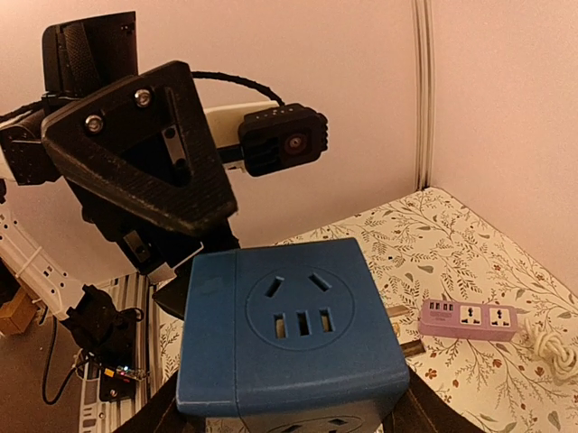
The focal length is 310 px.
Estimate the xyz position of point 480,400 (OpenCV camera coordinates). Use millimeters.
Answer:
(256, 250, 308)

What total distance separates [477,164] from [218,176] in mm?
647

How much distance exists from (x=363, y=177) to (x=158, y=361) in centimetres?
58.6

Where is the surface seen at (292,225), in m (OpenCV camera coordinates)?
(0.004, 0.024, 0.716)

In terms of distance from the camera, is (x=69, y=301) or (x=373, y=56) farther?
(x=373, y=56)

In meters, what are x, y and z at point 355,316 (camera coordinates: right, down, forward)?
(0.018, 0.028, 0.081)

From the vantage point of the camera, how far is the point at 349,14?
20.04 inches

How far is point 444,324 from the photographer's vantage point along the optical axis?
15.45 inches

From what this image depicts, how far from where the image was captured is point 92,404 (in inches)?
14.83

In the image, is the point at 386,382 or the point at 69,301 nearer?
the point at 386,382

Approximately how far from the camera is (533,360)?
324 millimetres

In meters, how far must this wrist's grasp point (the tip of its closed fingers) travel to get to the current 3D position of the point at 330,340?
0.028

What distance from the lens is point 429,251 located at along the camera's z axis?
1.831 ft

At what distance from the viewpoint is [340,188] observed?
71.4 cm

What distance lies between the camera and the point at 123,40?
0.497ft

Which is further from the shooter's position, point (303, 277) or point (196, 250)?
point (196, 250)

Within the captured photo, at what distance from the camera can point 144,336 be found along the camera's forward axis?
0.495 m

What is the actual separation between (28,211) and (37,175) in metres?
0.480

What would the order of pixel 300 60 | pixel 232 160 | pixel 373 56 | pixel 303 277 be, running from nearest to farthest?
pixel 303 277 < pixel 232 160 < pixel 300 60 < pixel 373 56

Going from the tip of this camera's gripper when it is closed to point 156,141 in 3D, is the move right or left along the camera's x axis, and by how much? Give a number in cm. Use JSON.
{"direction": "left", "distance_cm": 5.5}

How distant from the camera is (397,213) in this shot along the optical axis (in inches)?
26.43

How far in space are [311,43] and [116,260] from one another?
623mm

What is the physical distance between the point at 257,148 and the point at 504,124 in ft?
1.722

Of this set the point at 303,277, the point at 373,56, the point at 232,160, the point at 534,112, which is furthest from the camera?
the point at 373,56

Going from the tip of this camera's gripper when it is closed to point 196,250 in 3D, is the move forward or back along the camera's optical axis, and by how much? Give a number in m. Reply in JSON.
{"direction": "forward", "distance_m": 0.092}

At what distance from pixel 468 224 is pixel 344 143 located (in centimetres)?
32.6

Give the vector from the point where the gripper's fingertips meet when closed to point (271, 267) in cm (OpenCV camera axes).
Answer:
(-0.7, -3.6, 0.1)
